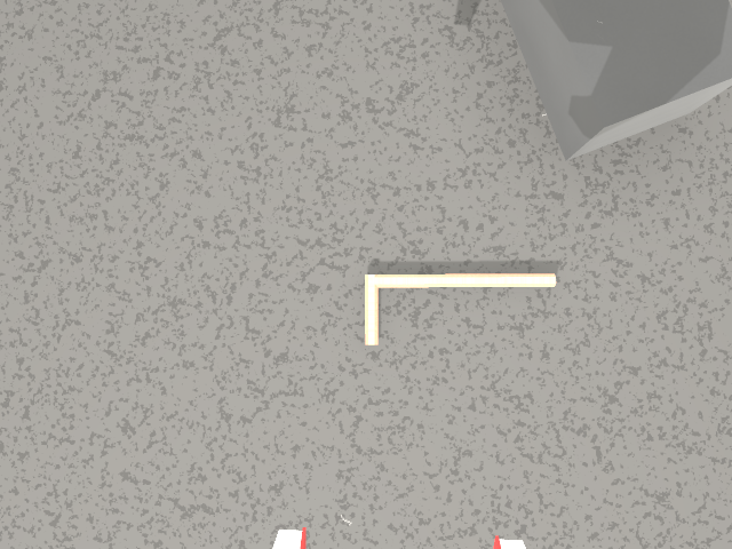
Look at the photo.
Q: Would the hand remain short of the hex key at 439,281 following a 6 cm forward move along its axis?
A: Yes.
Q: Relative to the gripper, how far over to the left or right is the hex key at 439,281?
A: Right by 1.8 cm.
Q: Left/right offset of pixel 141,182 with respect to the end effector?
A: Left by 9.6 cm.
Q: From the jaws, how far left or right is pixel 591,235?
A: Right by 7.4 cm.
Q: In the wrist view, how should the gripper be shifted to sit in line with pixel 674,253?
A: Right by 10.4 cm; up by 1.5 cm.
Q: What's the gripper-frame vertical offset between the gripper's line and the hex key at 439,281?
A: Up by 0.5 cm.
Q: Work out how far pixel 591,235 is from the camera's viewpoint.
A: 24.7 cm.
